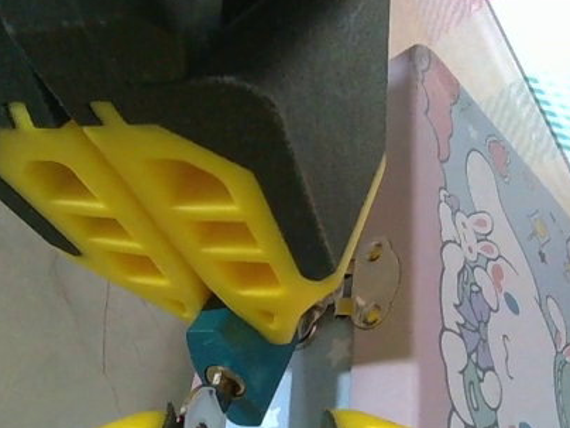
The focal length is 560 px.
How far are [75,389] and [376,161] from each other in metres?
0.103

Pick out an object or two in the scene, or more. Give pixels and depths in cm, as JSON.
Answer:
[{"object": "key", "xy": [205, 417], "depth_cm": 9.6}, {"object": "tin", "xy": [501, 315], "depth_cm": 14.7}, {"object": "blue padlock", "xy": [236, 367], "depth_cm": 10.0}]

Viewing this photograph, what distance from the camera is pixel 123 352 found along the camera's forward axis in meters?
0.157

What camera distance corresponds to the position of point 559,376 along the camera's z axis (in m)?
0.160

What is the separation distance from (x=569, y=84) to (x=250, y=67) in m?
0.573

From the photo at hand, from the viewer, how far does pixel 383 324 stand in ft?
0.390

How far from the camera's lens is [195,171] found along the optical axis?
2.85 inches

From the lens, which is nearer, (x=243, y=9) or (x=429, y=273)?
(x=243, y=9)

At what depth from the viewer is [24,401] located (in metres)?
0.133

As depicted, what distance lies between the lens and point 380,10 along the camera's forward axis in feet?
0.296

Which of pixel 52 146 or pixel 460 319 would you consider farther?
pixel 460 319

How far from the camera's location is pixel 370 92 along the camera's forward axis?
0.087m

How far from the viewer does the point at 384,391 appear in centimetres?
11.0

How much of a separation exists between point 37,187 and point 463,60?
0.435 meters

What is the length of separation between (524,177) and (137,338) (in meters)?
0.145

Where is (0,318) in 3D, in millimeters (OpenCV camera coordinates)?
(-74, 27, 138)

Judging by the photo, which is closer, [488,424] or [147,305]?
[488,424]

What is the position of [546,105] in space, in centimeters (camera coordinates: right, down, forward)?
(25.3, -10.5, 56.1)
